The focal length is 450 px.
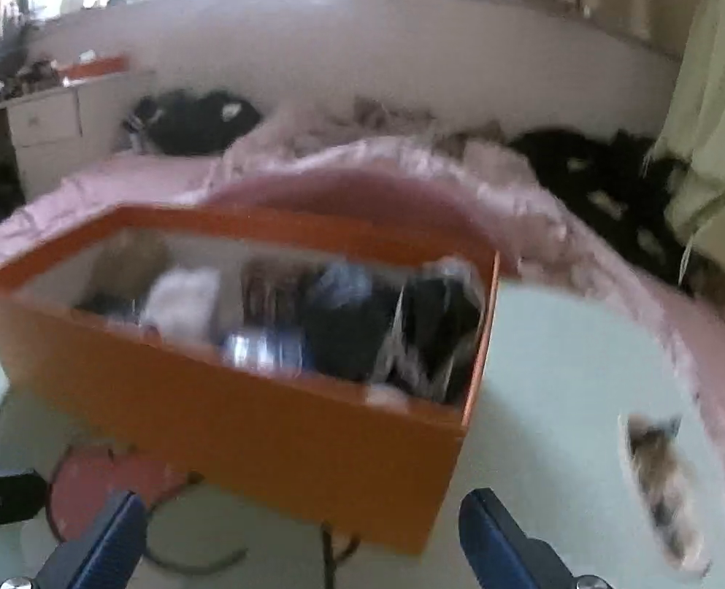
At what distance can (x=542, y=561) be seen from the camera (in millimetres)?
74

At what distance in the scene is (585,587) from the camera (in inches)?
2.49

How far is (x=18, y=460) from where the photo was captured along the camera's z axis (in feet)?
0.514

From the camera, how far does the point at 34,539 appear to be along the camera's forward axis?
12.7 cm

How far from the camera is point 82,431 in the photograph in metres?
0.181

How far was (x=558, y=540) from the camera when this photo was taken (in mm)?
161

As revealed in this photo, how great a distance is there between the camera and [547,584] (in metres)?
0.067

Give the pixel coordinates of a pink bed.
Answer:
[376, 184]

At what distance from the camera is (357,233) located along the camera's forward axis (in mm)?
238
